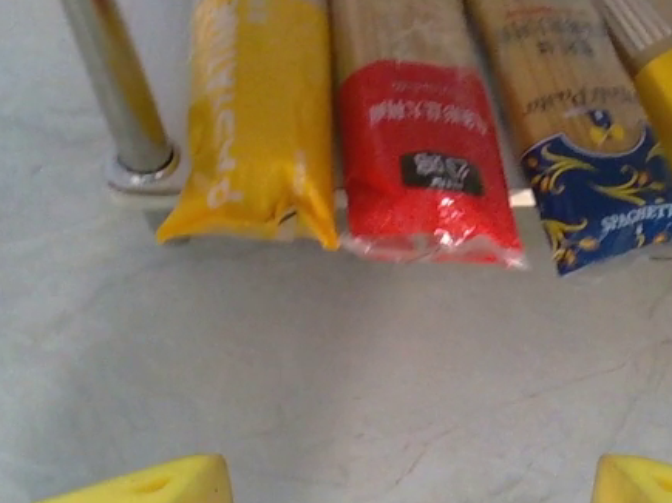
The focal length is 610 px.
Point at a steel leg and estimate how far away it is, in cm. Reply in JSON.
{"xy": [147, 156], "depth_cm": 28.2}
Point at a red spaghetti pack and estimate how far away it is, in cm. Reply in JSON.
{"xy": [425, 181], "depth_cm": 26.3}
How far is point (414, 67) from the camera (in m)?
0.305
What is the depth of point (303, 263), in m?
0.354
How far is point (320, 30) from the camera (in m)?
0.324
